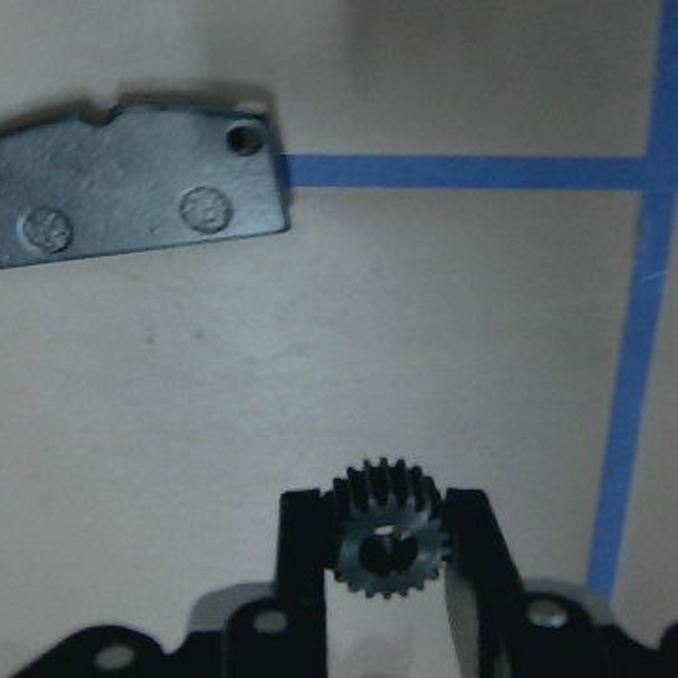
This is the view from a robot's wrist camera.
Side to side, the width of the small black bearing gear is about 1.7 centimeters.
